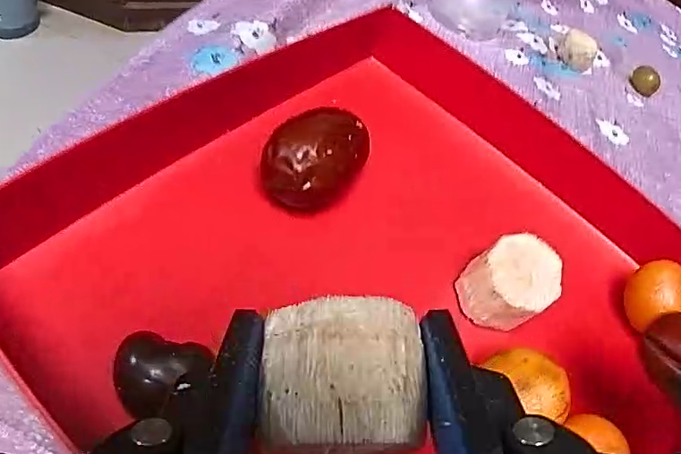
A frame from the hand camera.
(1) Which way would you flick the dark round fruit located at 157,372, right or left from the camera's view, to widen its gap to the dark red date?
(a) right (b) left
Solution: b
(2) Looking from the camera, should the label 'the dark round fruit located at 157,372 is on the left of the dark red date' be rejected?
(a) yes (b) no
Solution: b
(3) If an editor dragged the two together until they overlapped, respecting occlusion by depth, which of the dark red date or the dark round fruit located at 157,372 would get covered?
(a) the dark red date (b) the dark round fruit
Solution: a
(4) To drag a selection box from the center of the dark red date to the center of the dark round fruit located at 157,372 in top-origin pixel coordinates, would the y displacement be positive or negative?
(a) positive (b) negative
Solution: a
